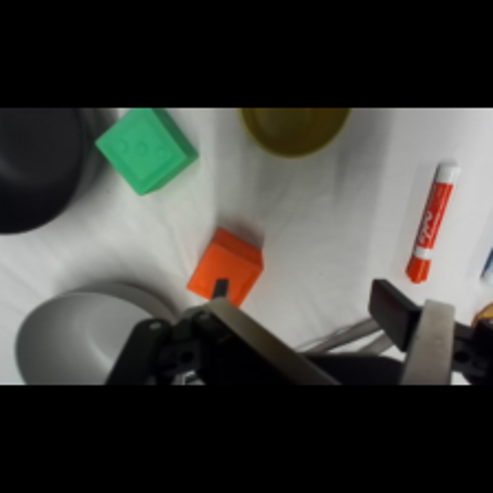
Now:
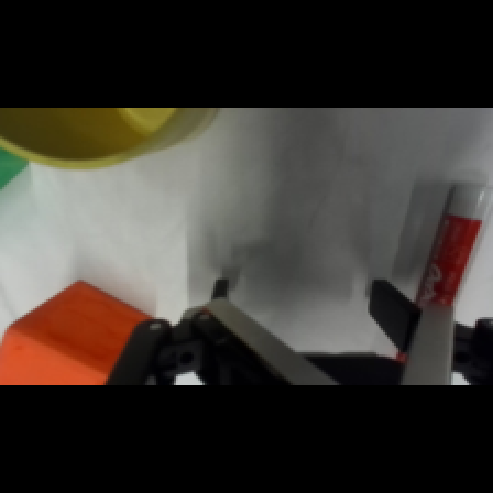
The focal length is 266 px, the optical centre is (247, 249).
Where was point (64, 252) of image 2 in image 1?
[212, 209]
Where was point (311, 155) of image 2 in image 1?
[360, 149]
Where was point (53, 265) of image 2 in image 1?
[204, 218]
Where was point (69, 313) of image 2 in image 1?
[227, 241]
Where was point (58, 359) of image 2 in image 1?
[234, 259]
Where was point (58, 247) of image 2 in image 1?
[208, 207]
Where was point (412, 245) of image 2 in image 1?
[416, 200]
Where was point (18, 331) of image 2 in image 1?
[214, 244]
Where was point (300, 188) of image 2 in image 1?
[353, 168]
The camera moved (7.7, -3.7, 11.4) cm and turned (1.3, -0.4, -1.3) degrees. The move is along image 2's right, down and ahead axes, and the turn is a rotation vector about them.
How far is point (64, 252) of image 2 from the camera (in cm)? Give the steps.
In image 1: (212, 209)
Lens distortion: small
With the camera's turn undone = (212, 209) rotated by (-1.3, 0.4, 1.3) degrees = (215, 214)
Shift in x = 215 - 64 = 151 px
Pixels from centre = 215 - 247 = -32 px
Depth = (focal length · move right - pixels from centre · move ahead) / shift = (266 · 7.7 - (-32) · 11.4) / 151 = (2048.2 - (-364.8)) / 151 = 2413 / 151 = 16.0 cm
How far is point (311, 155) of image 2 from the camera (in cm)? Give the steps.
In image 1: (360, 149)
Lens distortion: small
With the camera's turn undone = (360, 149) rotated by (-1.3, 0.4, 1.3) degrees = (363, 158)
Shift in x = 363 - 311 = 52 px
Pixels from centre = 363 - 247 = 116 px
Depth = (focal length · move right - pixels from centre · move ahead) / shift = (266 · 7.7 - 116 · 11.4) / 52 = (2048.2 - 1322.4) / 52 = 725.8 / 52 = 14.0 cm
